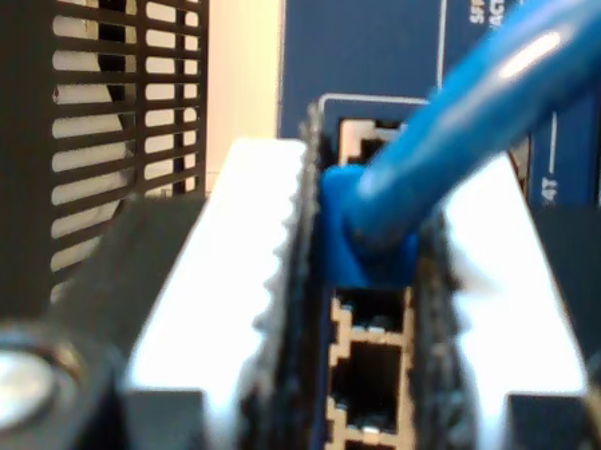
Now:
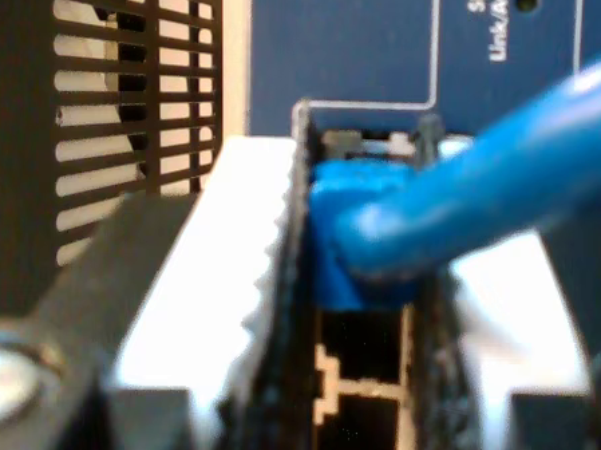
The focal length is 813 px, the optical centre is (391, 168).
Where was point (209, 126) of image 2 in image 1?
[194, 107]
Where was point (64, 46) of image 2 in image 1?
[62, 26]
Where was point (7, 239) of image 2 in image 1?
[5, 211]
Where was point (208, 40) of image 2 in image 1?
[194, 23]
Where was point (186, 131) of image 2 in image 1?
[171, 112]
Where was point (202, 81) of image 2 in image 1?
[188, 62]
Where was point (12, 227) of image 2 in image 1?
[10, 199]
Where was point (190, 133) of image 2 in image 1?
[175, 114]
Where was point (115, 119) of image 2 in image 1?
[106, 97]
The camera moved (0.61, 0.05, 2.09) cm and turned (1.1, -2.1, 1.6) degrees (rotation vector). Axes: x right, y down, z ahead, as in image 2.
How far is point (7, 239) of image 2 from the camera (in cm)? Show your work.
In image 1: (5, 211)
Lens distortion: small
With the camera's turn undone = (5, 211) rotated by (-1.1, 2.1, -1.6) degrees = (42, 236)
Disparity in x = 42 - 7 = 35 px
Pixels from centre = 42 - 391 = -349 px
Depth = (focal length * move right - pixels from centre * move ahead) / disparity = (813 * 0.61 - (-349) * 2.09) / 35 = (495.93 - (-729.41)) / 35 = 1225.34 / 35 = 35.0 cm
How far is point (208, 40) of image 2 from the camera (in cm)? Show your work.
In image 1: (194, 23)
Lens distortion: small
With the camera's turn undone = (194, 23) rotated by (-1.1, 2.1, -1.6) degrees = (222, 45)
Disparity in x = 222 - 208 = 14 px
Pixels from centre = 222 - 391 = -169 px
Depth = (focal length * move right - pixels from centre * move ahead) / disparity = (813 * 0.61 - (-169) * 2.09) / 14 = (495.93 - (-353.21)) / 14 = 849.14 / 14 = 60.7 cm
